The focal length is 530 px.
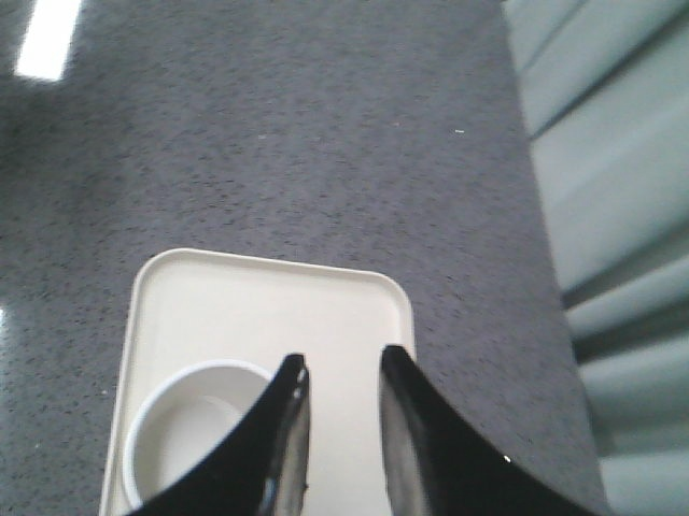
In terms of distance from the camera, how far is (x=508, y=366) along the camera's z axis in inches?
19.16

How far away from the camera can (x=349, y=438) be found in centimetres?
39.8

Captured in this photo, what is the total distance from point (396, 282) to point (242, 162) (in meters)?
0.17

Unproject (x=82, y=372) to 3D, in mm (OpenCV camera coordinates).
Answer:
(-169, 83, 348)

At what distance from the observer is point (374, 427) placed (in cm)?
40.9

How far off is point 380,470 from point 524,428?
5.86 inches

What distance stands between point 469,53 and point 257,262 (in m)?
0.41

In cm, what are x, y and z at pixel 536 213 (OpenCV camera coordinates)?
(21.4, -3.5, 58.4)

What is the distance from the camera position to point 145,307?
1.236 feet

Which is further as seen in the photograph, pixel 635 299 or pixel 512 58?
pixel 512 58

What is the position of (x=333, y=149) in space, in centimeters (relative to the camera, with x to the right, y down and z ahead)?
(-0.8, -9.2, 50.7)

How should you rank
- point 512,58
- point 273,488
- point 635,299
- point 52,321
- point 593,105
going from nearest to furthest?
point 273,488, point 52,321, point 635,299, point 593,105, point 512,58

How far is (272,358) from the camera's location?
39.9cm

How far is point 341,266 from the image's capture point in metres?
0.46

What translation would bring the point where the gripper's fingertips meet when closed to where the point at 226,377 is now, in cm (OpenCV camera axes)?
(-7.4, 5.0, 21.1)

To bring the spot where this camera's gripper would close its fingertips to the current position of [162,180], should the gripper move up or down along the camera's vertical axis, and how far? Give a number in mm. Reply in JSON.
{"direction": "up", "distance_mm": 84}

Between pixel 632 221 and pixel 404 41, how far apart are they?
313 mm

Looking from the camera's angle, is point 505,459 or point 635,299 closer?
point 505,459

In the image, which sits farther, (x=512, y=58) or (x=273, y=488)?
(x=512, y=58)

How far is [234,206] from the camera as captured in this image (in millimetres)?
440

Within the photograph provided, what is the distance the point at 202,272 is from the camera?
404 millimetres

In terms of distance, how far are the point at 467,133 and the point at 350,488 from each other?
0.39 metres

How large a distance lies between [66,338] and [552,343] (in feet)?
1.39

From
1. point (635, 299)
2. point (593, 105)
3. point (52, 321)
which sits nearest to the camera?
point (52, 321)

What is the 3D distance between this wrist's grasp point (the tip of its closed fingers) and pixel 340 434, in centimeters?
30.0

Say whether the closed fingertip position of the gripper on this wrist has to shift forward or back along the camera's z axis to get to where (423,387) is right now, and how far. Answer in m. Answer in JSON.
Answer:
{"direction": "back", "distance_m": 0.023}

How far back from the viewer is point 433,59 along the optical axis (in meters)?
0.62
